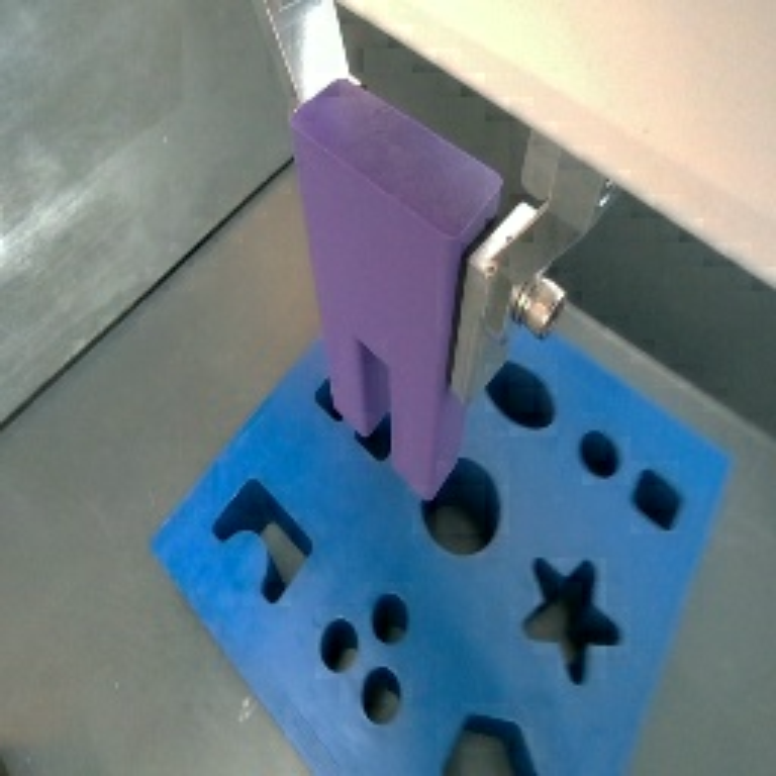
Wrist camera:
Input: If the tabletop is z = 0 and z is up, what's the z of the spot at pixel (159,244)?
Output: 1.7 cm
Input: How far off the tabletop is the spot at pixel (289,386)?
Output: 5.0 cm
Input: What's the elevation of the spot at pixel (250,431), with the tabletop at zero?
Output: 5.0 cm
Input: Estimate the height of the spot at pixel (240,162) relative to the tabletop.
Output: 2.0 cm
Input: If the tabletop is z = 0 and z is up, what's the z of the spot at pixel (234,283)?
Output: 0.0 cm
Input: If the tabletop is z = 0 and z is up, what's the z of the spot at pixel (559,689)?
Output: 5.0 cm
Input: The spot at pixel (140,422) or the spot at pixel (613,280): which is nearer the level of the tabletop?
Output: The spot at pixel (140,422)
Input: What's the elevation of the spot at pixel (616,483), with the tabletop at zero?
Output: 4.9 cm
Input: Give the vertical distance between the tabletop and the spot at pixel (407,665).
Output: 5.0 cm
